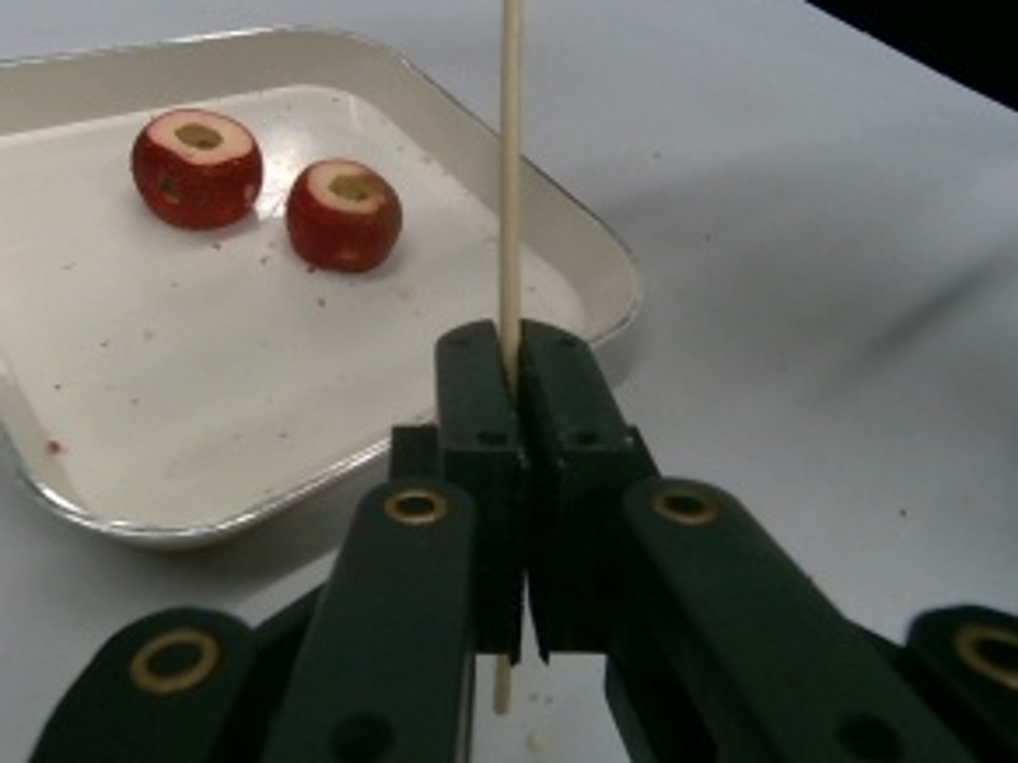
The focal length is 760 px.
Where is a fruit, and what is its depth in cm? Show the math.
Position in the image: (197, 155)
Opposite edges: (134, 169), (260, 169)
Apparent span = 260 − 134 = 126 px
True span ≈ 3.0 cm
Distance from the camera = focal length × true span ÷ apparent span = 760 × 3.0 ÷ 126 = 18.1 cm
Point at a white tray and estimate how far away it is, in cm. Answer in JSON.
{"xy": [197, 372], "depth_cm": 16.3}
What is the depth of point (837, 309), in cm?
23.4
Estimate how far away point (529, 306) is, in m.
0.201
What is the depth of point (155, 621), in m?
0.060
